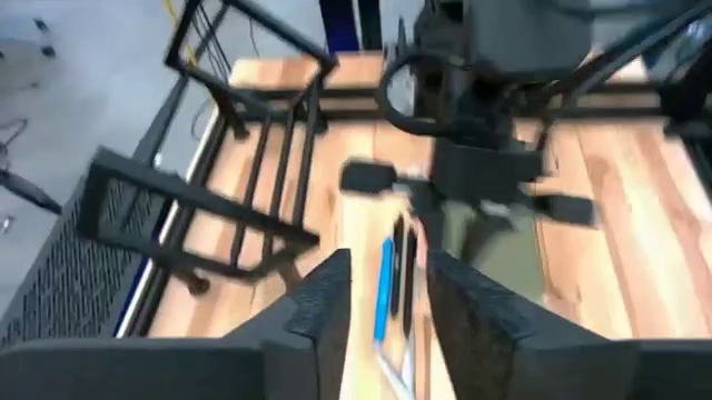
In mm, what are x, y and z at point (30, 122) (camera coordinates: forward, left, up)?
(1889, 1743, 428)

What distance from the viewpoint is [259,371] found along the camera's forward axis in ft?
0.114

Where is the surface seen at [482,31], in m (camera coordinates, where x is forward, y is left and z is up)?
(0.189, -0.065, 0.091)

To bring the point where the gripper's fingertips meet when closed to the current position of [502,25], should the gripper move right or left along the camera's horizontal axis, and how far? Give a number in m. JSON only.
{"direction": "right", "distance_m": 0.065}

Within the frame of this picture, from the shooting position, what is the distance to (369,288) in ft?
1.522

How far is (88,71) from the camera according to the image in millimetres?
2084

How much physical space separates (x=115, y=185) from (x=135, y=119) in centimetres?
181.9

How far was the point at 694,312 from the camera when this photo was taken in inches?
15.88

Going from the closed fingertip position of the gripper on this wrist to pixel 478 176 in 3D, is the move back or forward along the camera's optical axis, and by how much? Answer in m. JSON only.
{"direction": "forward", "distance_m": 0.141}

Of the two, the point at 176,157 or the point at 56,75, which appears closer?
the point at 176,157

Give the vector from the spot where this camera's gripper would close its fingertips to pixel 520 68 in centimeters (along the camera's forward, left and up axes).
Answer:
(8.0, -7.5, 9.1)

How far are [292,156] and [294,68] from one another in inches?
8.27

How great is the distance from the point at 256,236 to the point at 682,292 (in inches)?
20.74

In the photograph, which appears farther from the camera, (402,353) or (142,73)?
(142,73)

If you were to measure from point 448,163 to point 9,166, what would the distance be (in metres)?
2.299

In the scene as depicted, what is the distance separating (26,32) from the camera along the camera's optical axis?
2336mm

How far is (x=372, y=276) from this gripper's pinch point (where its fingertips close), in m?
0.371

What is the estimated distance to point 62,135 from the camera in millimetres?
1806

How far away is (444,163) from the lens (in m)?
0.262

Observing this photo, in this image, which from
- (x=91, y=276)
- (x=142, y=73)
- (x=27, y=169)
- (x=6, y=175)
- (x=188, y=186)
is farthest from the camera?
(x=142, y=73)

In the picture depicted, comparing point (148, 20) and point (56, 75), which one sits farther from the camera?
point (148, 20)

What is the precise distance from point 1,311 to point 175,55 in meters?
1.451

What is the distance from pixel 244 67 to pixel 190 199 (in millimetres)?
521

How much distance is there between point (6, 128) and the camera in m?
1.880

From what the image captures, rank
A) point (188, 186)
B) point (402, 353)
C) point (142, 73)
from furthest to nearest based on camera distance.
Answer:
point (142, 73)
point (402, 353)
point (188, 186)

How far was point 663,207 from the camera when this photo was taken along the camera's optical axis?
0.475m

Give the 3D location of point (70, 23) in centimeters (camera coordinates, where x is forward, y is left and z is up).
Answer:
(240.5, 194.8, 121.3)
